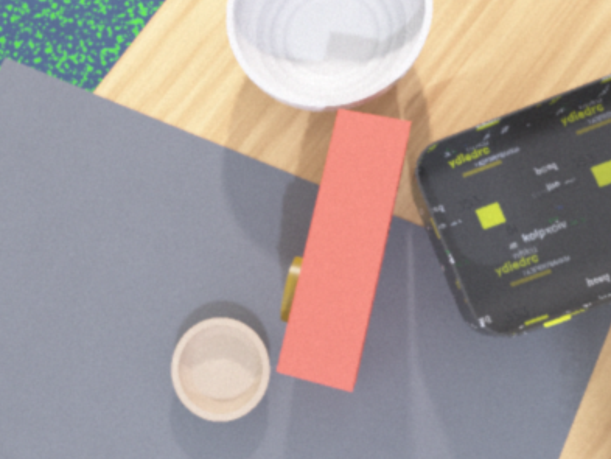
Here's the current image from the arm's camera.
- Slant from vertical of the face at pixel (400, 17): 52°
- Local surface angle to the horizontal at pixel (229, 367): 0°
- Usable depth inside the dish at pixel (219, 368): 0.8 cm
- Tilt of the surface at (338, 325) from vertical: 90°
